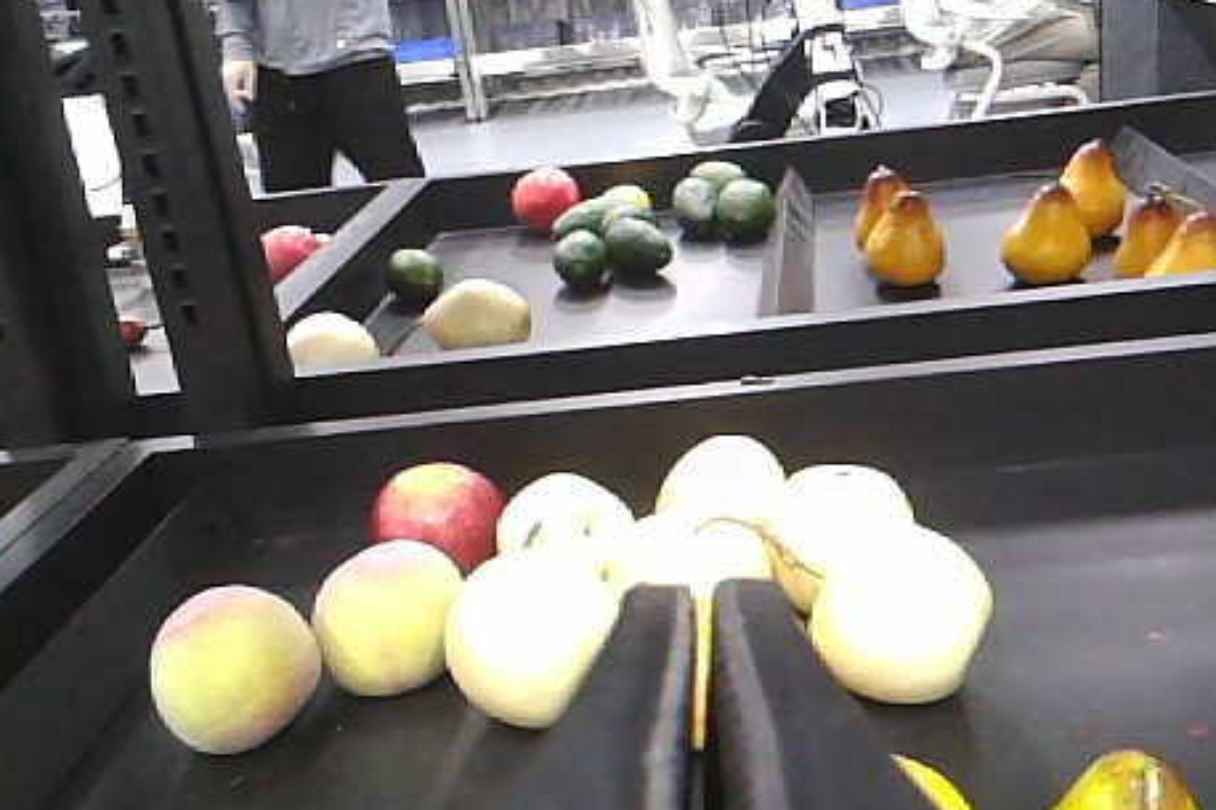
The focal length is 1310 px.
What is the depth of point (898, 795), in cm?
8.3
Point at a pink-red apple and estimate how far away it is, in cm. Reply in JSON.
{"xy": [548, 192], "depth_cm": 154.7}
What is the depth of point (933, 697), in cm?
59.8
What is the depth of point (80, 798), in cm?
62.3
